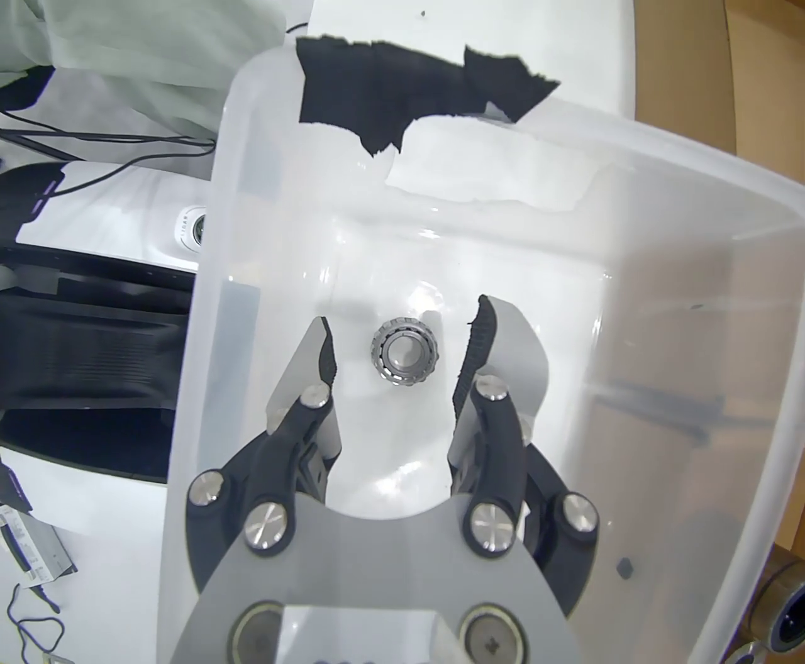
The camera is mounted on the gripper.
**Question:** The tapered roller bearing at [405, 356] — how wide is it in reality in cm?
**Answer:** 3.6

